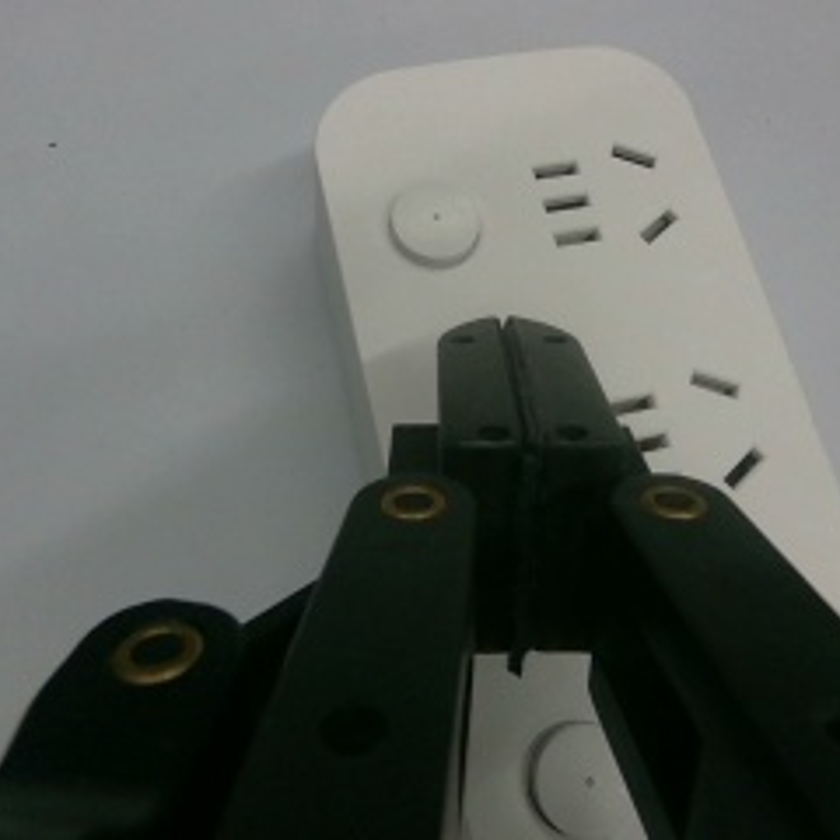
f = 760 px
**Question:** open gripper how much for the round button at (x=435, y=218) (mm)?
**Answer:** 14mm

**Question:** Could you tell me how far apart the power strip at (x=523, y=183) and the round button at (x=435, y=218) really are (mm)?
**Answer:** 17mm

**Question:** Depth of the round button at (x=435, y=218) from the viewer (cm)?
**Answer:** 12.2cm

